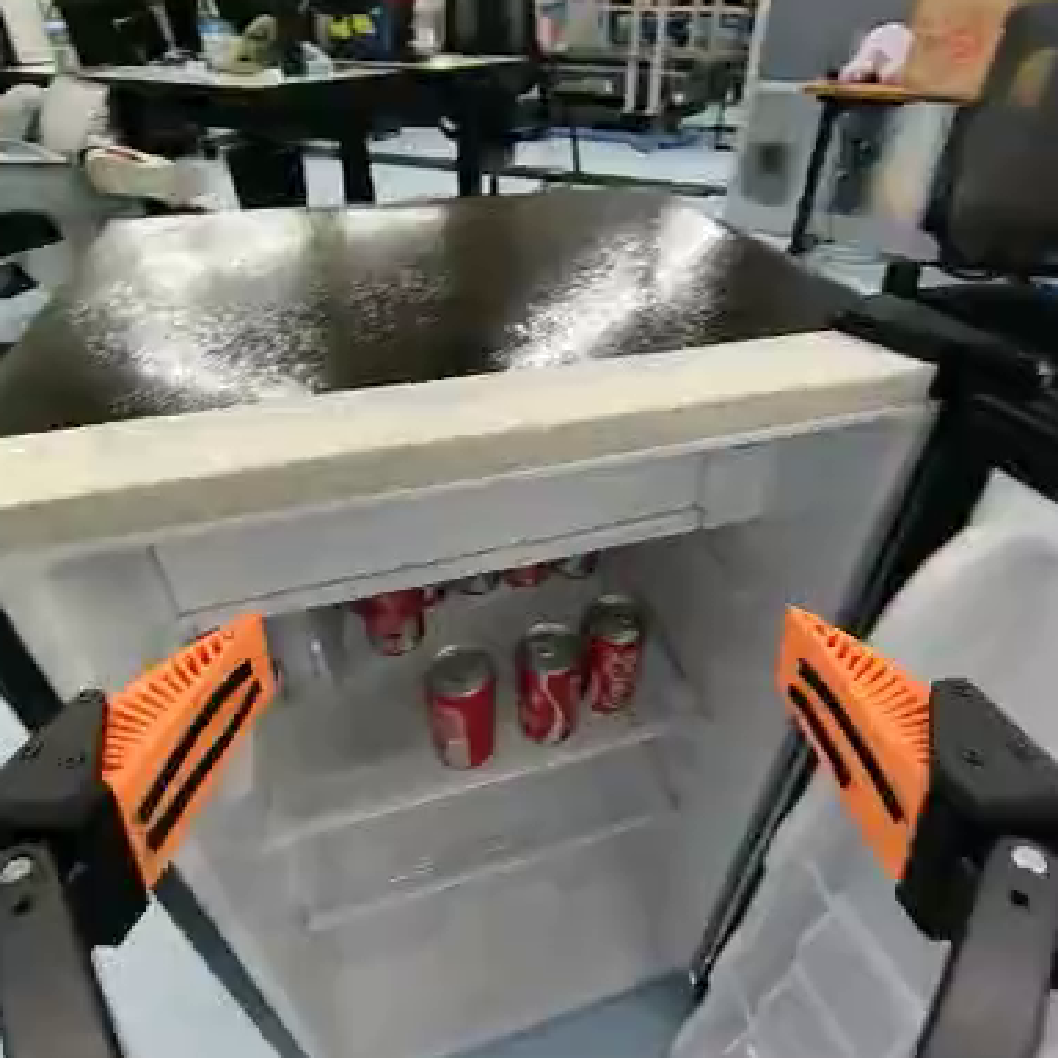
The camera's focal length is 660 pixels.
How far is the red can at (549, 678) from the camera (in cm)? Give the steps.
Actual size ≈ 10.3 cm
Edges: (549, 624), (549, 742)
Apparent size = 742 - 624 = 118 px
Distance from the camera = focal length * actual size / apparent size = 660 * 10.3 / 118 = 57.6 cm
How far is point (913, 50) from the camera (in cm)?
220.0
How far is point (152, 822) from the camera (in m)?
0.128
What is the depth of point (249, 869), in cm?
46.3
